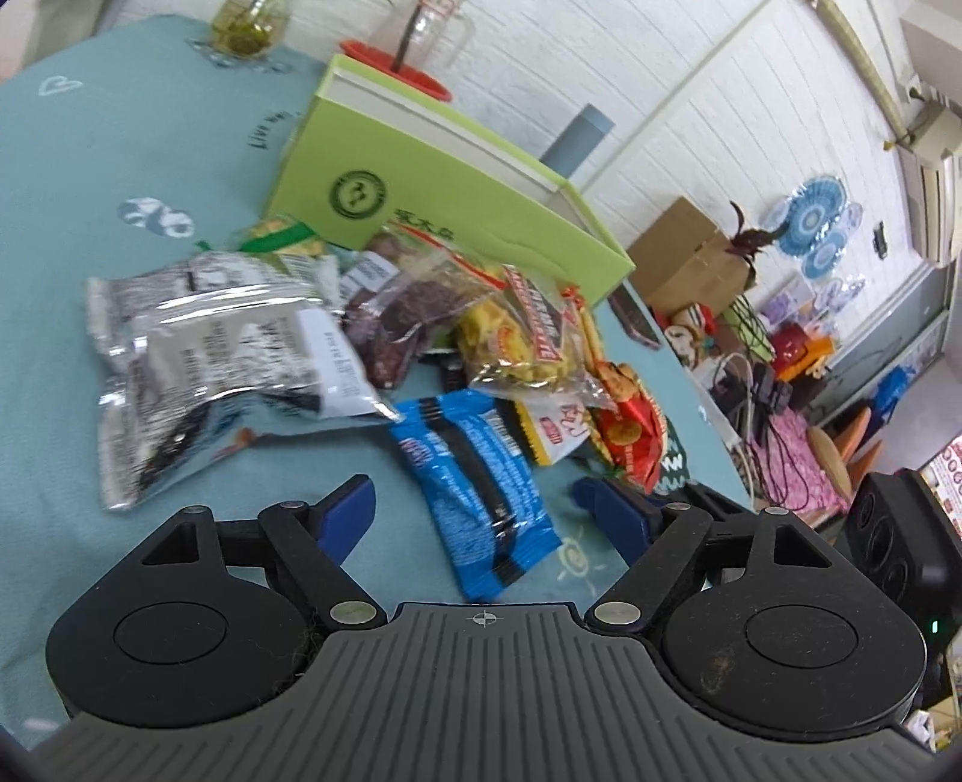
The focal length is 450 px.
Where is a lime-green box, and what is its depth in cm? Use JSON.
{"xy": [376, 153], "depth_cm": 23.6}
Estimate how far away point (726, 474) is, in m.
0.466
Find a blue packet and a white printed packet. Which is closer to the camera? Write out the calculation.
Blue packet: pixel (472, 473), depth ≈ 19.9 cm
White printed packet: pixel (225, 367), depth ≈ 12.8 cm
Depths: 12.8 < 19.9
Closer: white printed packet
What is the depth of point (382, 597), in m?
0.158
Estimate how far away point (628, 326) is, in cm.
53.2
